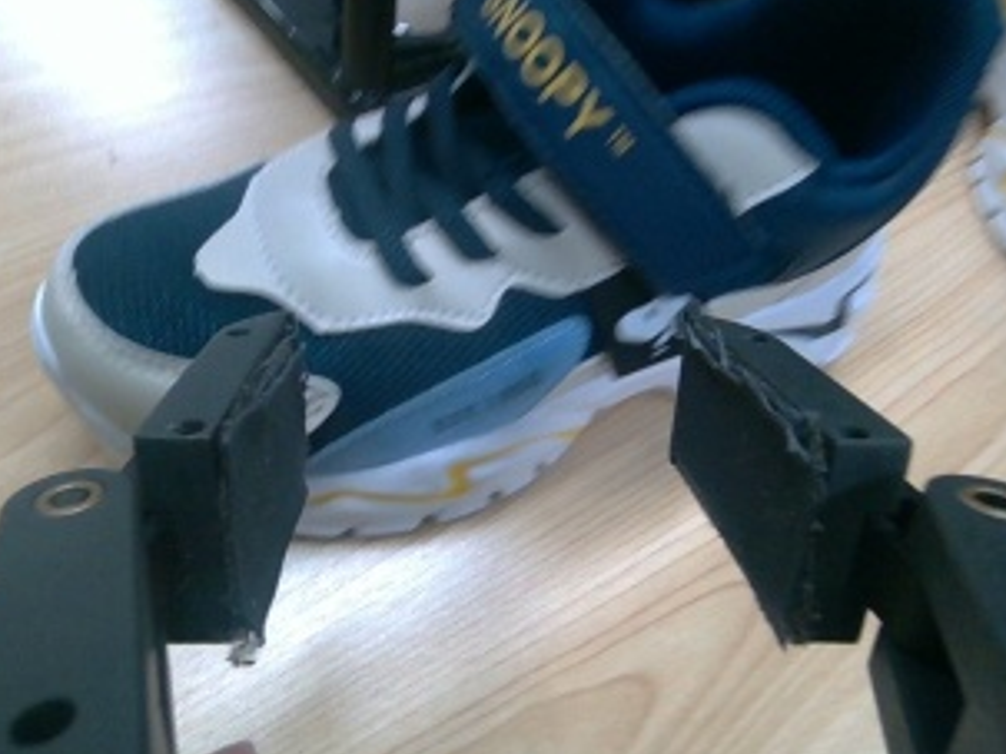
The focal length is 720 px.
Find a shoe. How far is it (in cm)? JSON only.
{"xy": [675, 141], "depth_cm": 12.7}
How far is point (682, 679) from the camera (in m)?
0.160
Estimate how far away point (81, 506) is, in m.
0.071
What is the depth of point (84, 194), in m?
0.214
